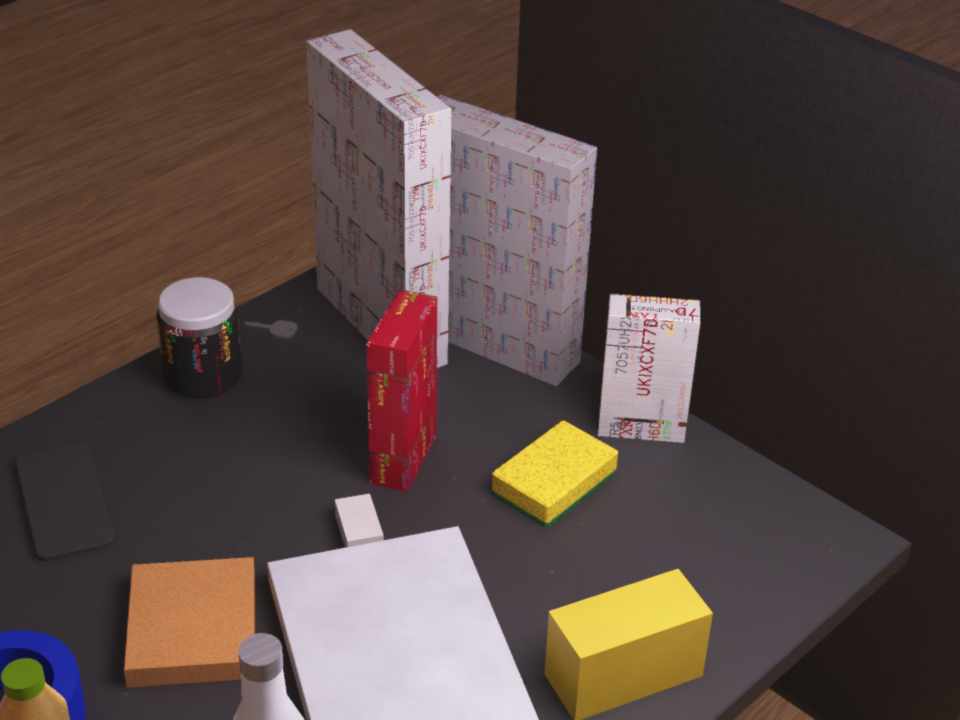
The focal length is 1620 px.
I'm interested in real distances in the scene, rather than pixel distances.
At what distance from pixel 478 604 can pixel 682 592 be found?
18.5 centimetres

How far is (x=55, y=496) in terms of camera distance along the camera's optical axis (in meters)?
1.562

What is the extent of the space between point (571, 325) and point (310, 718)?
55.0cm

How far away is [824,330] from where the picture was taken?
6.060 ft

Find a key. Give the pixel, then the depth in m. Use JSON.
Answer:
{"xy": [277, 328], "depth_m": 1.793}

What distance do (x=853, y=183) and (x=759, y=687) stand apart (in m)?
0.585

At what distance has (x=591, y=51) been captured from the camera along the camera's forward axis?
6.300ft

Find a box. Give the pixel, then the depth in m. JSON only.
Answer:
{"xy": [188, 621], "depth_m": 1.417}

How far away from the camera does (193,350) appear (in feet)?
5.420

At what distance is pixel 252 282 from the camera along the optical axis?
9.606ft

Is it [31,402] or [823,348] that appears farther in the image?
[31,402]

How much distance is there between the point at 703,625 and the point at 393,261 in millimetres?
518

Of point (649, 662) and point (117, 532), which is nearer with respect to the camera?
point (649, 662)

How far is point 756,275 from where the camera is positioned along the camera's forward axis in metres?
1.886

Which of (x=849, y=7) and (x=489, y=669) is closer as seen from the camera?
(x=489, y=669)

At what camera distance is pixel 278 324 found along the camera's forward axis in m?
1.799

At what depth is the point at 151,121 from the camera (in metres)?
3.380

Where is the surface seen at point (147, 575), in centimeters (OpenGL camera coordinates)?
(-30.0, -19.4, -146.0)

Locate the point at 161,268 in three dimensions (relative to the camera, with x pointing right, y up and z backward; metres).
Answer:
(-0.582, 0.167, -2.956)
